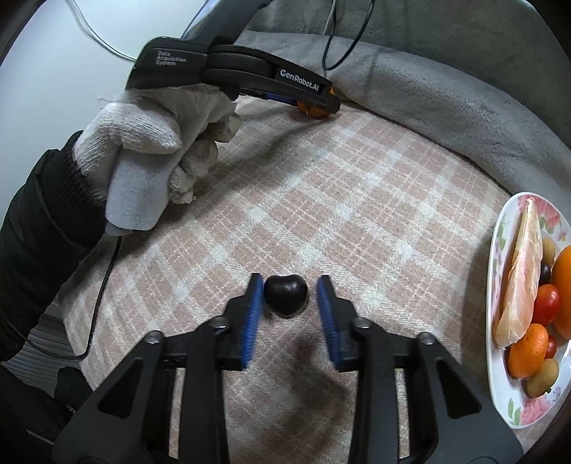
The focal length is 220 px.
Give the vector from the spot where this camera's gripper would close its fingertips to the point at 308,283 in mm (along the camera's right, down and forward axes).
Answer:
(12, -1, 1)

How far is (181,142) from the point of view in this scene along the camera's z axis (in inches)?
4.71

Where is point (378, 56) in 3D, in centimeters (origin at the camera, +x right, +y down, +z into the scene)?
(8.9, -16.4, 15.4)

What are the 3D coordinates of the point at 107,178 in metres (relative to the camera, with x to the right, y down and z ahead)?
(-0.127, -0.032, 0.113)

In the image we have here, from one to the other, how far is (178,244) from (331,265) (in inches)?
4.53

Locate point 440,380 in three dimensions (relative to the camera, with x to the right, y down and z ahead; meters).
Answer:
(0.051, 0.052, 0.045)

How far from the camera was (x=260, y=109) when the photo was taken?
0.23 meters

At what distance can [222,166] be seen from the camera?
193mm

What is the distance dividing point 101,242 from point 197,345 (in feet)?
0.67

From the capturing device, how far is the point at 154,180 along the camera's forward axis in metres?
0.12

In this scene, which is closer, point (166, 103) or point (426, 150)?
point (166, 103)

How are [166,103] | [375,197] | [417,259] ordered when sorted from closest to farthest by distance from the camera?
[166,103] < [417,259] < [375,197]

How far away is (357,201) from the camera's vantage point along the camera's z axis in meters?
0.15

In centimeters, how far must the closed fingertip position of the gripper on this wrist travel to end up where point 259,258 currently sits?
2.8

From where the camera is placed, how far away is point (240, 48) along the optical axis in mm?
84

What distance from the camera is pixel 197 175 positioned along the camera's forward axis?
0.15 metres

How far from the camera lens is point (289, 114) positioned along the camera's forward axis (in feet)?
0.72

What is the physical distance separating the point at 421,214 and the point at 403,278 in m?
0.05

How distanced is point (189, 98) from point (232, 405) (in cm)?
18.0

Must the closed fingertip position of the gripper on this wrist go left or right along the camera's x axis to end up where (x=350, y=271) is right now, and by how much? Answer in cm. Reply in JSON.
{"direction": "right", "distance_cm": 3.8}

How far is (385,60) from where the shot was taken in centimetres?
15.1

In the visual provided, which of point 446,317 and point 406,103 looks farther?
point 406,103

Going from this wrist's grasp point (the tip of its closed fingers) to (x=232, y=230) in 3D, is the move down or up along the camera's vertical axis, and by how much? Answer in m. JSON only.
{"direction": "up", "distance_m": 0.033}

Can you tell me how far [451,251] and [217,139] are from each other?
0.19m

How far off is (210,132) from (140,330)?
15.9 centimetres

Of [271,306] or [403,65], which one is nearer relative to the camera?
[271,306]

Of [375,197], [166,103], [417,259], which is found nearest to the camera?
[166,103]
